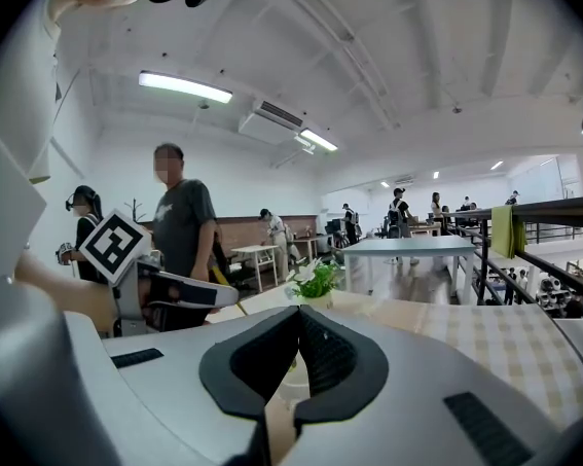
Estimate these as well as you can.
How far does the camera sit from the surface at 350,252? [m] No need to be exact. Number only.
1.51
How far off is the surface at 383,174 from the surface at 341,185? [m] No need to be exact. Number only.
1.28
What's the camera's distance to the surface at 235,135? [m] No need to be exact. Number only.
2.96
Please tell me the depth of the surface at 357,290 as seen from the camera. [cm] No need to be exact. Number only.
217
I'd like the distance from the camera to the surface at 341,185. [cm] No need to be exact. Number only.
457
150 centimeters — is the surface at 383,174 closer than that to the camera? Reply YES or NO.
NO
